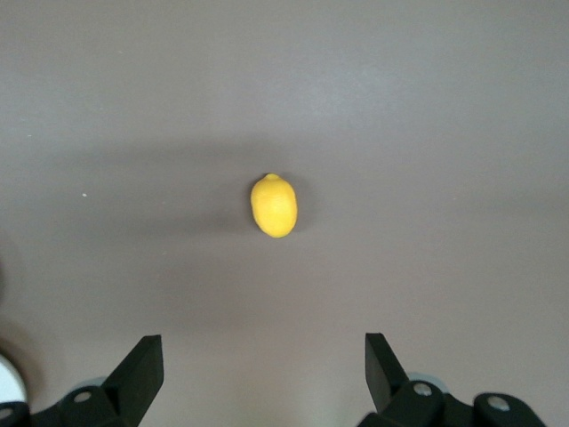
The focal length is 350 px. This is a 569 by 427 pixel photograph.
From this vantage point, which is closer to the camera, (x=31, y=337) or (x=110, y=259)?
(x=110, y=259)

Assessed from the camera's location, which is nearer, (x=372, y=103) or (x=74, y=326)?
(x=372, y=103)

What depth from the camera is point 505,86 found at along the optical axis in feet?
1.567

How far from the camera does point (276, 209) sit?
465 millimetres

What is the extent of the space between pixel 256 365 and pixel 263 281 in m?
0.160

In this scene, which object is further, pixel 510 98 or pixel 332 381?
pixel 332 381

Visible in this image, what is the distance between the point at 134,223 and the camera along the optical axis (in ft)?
1.711

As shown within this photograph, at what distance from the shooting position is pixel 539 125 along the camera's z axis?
49.3cm

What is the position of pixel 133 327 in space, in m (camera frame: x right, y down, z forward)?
(-0.255, 0.188, 0.569)

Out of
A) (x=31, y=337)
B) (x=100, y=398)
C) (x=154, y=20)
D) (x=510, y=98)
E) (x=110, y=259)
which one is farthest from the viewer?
(x=31, y=337)

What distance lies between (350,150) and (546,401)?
0.595 metres

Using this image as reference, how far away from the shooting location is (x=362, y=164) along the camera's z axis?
0.504 meters

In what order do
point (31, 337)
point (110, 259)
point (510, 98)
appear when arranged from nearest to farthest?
point (510, 98), point (110, 259), point (31, 337)

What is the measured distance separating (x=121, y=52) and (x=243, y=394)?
577 millimetres

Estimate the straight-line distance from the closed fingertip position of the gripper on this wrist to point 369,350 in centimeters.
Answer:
5.1

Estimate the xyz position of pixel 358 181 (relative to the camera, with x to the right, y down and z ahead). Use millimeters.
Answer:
(107, -50, 511)

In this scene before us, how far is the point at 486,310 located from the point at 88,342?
0.673 meters

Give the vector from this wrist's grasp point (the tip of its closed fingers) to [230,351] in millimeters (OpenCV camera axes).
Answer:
(-85, 174, 421)

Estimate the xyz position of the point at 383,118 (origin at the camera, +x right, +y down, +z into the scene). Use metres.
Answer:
(0.137, -0.136, 0.487)

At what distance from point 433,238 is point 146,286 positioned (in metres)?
0.461

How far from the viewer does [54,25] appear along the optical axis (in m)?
0.447

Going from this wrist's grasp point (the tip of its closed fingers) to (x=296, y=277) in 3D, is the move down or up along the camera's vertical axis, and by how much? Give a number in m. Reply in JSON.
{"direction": "down", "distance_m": 0.040}

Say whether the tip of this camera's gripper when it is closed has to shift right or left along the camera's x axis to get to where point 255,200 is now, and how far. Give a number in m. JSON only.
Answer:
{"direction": "left", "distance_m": 0.032}

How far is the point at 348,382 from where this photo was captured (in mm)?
607

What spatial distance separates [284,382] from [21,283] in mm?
462

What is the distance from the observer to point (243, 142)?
493 millimetres

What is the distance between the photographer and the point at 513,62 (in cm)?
46.9
